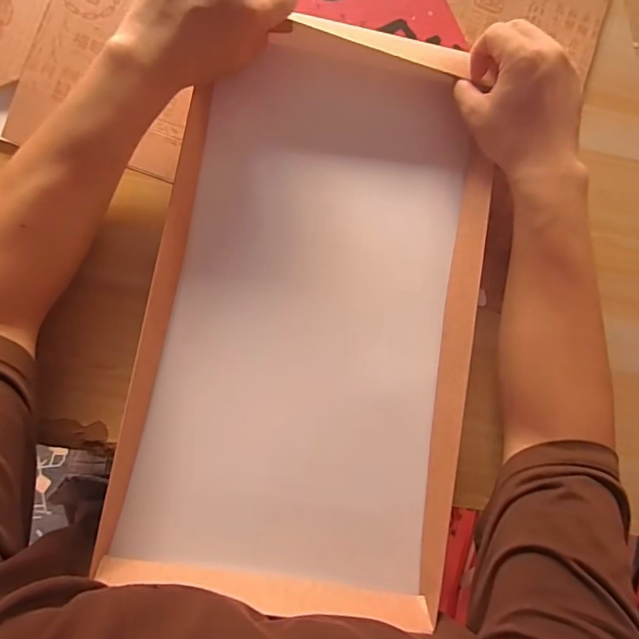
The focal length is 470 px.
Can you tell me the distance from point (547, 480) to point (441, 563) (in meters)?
0.12

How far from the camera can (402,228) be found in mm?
452

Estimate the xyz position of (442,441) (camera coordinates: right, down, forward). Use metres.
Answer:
(0.106, 0.104, 0.422)

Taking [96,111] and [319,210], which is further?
[319,210]

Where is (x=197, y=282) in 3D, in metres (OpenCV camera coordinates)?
(-0.112, -0.035, 0.420)

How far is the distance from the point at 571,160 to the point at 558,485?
24.6 centimetres

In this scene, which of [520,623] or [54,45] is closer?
[520,623]

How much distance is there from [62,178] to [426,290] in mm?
323

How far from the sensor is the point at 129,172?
388 millimetres

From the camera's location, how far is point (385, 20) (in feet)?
1.43

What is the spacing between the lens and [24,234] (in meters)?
0.32

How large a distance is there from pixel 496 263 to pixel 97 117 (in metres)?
0.35

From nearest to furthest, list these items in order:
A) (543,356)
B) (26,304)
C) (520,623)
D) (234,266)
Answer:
(520,623) < (26,304) < (543,356) < (234,266)

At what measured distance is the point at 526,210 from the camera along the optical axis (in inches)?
15.14

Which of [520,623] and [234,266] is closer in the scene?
[520,623]

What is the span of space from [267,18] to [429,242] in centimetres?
23.7

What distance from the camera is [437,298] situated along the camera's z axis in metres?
0.44

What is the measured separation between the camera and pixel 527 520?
13.62 inches

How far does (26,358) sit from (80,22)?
0.983 ft

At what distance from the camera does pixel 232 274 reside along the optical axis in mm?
438

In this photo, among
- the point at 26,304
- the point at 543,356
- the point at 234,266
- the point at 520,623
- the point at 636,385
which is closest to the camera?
the point at 520,623

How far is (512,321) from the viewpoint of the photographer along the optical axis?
410mm

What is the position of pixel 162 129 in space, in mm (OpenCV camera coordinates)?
(-142, -173, 405)
